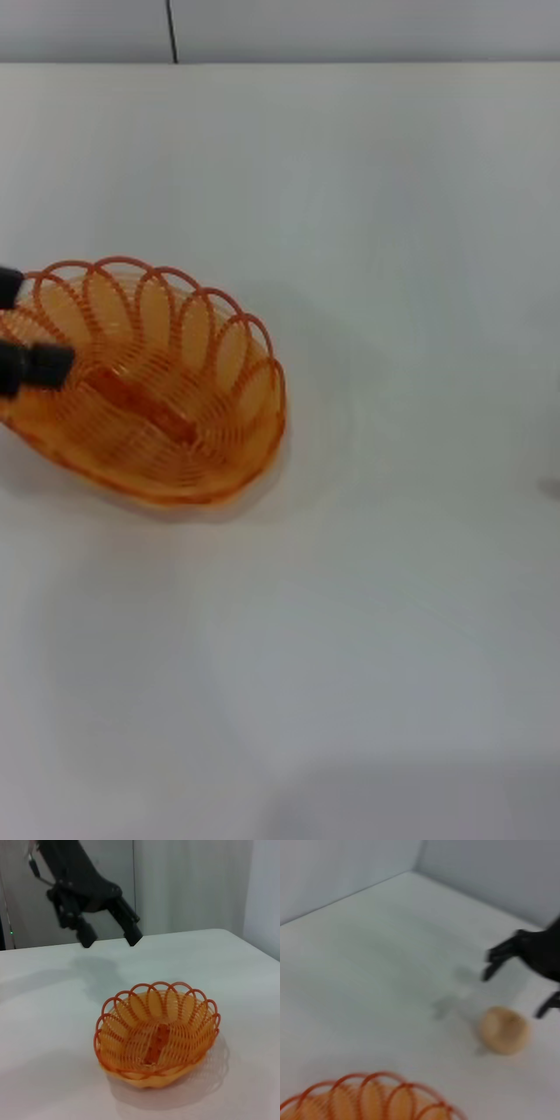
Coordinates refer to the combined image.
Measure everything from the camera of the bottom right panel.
Q1. Report the depth value at the pastry at (504, 1029).
A1. about 18.5 inches

Q2. is the pastry at (504, 1029) thinner than 2 inches across
Yes or no?
A2. no

